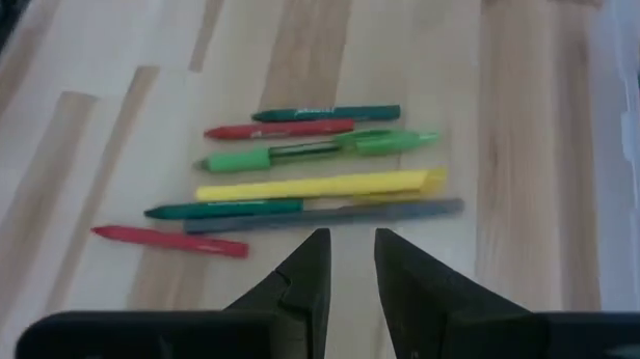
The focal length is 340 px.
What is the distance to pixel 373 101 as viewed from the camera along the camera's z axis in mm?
210

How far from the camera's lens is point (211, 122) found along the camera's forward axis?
0.21m

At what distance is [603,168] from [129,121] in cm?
28.2

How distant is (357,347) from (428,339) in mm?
111

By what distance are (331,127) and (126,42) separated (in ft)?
0.52

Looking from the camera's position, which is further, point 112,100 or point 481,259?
point 112,100

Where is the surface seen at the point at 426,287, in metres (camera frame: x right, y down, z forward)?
(0.021, 0.022, 0.067)

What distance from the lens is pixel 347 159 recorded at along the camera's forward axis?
0.20m

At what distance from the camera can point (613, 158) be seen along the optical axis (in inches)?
7.49

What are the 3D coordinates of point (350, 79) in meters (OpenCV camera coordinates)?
(0.019, -0.064, 0.215)

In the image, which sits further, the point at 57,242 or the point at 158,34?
the point at 158,34

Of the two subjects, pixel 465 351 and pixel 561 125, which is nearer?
pixel 465 351

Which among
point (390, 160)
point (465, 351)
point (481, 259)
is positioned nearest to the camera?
point (465, 351)

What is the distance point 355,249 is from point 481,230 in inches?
2.71

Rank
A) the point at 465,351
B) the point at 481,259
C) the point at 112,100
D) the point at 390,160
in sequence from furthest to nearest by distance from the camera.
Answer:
the point at 112,100 > the point at 390,160 > the point at 481,259 > the point at 465,351

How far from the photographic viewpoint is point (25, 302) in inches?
6.95

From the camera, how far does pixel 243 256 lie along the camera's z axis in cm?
17.8

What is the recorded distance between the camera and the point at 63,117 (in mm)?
213

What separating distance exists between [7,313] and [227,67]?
0.599 ft

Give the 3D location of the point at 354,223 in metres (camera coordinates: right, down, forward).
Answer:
(0.019, 0.024, 0.184)

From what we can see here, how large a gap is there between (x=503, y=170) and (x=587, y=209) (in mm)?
48

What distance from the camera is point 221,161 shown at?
0.625ft

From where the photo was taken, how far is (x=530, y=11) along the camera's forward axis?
0.750ft
